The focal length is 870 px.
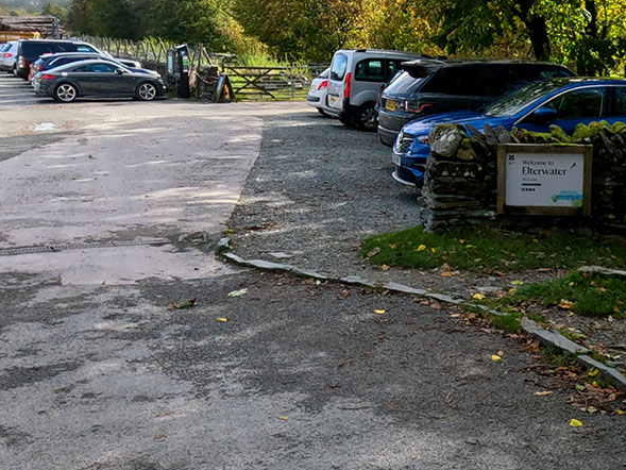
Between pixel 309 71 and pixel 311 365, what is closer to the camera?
pixel 311 365

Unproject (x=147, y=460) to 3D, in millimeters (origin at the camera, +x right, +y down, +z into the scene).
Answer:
(-883, 1207, 4688)

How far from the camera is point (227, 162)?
16621 millimetres

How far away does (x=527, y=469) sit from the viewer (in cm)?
449

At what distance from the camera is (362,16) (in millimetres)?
43765

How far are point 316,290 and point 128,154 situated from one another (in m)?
10.1

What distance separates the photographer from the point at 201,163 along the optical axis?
53.8ft

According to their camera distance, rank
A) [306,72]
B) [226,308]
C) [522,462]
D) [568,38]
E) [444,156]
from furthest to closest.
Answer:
[306,72]
[568,38]
[444,156]
[226,308]
[522,462]

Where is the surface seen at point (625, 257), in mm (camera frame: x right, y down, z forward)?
(3257, 238, 8859)

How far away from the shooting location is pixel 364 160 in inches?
652

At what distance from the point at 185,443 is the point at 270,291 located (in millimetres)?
3300

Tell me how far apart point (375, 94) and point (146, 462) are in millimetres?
17582

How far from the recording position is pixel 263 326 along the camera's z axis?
23.3ft

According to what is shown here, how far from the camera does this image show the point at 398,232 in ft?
32.0

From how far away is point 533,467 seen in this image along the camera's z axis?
14.8ft

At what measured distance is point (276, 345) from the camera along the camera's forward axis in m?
6.63

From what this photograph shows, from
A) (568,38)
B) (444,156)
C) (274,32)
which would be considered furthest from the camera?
(274,32)

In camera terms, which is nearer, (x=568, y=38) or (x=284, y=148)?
(x=284, y=148)

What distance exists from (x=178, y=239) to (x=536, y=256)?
4194 millimetres

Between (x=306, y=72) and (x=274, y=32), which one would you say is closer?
(x=306, y=72)

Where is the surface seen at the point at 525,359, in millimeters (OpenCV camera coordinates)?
(1528, 897, 6150)

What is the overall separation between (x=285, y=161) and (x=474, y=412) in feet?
38.6

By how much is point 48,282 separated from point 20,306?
2.62 feet
